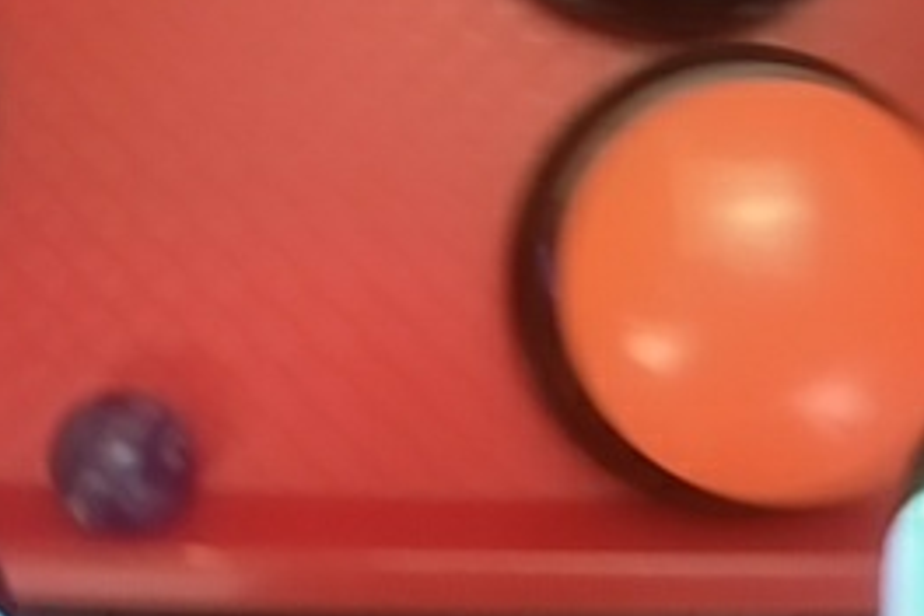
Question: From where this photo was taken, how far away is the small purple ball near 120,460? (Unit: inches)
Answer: about 8.2 in

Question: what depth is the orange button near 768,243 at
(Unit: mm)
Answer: about 199 mm

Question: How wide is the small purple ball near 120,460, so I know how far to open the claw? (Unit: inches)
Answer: about 1.1 in

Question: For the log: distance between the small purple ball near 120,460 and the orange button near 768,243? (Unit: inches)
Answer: about 4.8 in

